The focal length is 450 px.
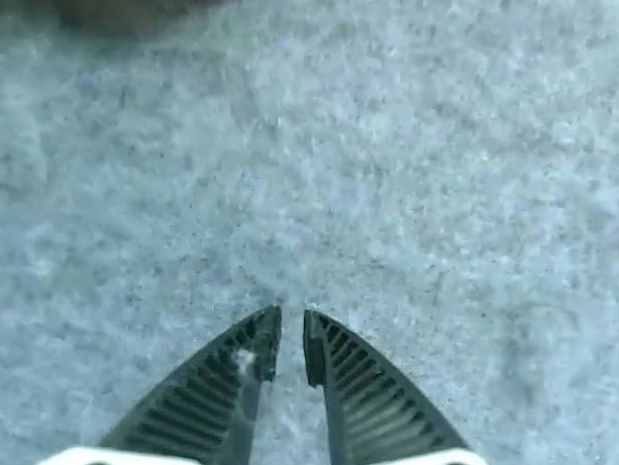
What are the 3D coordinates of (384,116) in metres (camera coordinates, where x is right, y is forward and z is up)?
(0.023, 0.142, 0.036)

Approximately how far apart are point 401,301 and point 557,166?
66 millimetres

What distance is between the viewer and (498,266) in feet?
0.45

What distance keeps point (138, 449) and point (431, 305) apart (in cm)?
8.8

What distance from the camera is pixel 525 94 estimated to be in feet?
0.47

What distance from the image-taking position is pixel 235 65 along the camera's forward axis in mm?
142

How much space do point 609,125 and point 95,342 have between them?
0.17 meters

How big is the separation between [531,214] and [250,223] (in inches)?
3.40

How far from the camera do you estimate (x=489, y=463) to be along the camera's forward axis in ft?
0.42

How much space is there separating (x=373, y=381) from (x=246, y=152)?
0.253 feet

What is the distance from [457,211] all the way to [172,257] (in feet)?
0.28

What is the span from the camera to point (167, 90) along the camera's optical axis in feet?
0.46

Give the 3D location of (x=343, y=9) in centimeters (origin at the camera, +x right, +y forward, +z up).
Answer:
(1.1, 14.6, 7.1)

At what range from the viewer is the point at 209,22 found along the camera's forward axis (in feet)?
0.47

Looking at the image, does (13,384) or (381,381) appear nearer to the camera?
(381,381)

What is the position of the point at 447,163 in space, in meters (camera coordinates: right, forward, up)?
(0.043, 0.141, 0.022)

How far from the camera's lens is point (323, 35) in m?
0.14

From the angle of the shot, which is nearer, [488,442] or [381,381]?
[381,381]

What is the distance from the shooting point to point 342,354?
106 millimetres

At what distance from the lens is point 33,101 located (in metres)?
0.14
